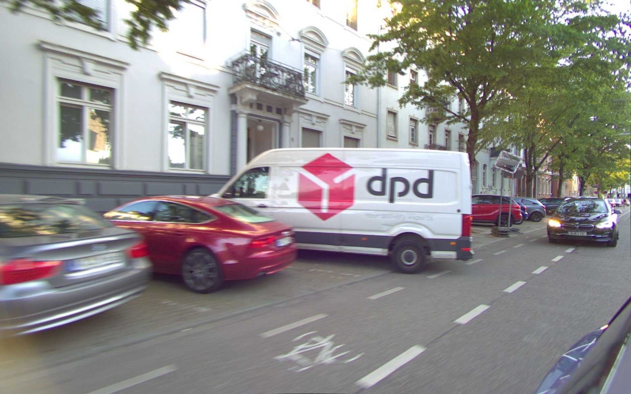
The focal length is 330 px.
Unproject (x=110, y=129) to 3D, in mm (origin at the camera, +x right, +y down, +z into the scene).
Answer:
(-5755, -1769, 9352)

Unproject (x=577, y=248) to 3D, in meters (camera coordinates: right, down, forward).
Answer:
(8.09, 1.61, 9.92)

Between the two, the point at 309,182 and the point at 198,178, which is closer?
the point at 309,182

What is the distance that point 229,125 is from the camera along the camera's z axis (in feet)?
38.7

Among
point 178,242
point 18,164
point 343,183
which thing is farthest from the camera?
point 18,164

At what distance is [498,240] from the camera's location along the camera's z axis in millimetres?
11717

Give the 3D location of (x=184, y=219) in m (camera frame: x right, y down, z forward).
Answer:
(-2.27, 0.45, 5.83)

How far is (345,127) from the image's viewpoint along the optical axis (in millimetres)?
16135

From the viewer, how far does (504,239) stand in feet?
39.1

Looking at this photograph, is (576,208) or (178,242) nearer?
(178,242)

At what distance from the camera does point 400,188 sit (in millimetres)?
6873

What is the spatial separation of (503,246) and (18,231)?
1151cm

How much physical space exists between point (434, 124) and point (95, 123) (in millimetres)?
20082

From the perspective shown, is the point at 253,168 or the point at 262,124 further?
the point at 262,124

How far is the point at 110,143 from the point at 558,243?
14.5 meters

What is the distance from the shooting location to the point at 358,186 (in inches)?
278

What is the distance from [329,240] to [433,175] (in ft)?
8.39

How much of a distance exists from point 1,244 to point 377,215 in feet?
18.9

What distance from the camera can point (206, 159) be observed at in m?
11.4

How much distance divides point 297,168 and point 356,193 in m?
1.45

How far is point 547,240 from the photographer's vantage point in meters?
11.8

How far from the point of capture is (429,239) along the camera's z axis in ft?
22.1

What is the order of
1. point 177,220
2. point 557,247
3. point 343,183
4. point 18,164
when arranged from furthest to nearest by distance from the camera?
1. point 557,247
2. point 18,164
3. point 343,183
4. point 177,220
